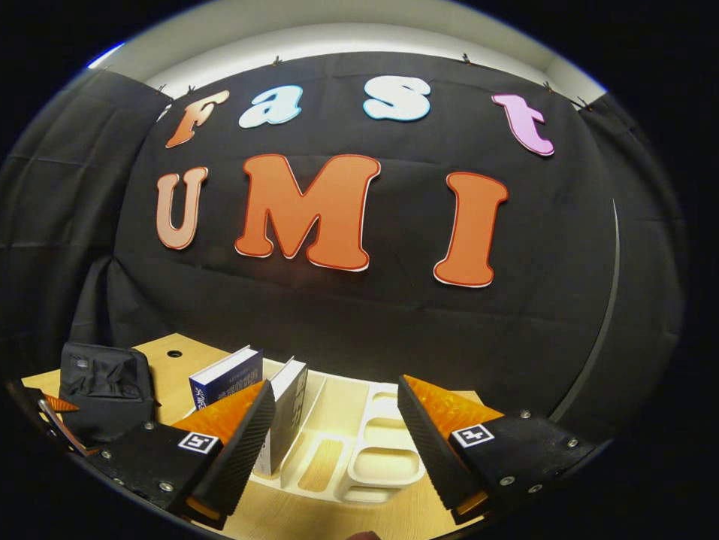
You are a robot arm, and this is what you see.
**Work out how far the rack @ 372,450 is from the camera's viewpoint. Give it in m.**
around 0.222 m

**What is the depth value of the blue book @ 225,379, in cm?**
around 24.8 cm

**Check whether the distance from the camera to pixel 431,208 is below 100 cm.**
yes

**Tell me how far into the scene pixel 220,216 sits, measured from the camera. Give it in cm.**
around 57.4 cm

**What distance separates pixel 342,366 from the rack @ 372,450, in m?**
around 0.410 m

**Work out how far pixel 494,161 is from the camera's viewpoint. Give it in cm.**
around 47.0 cm

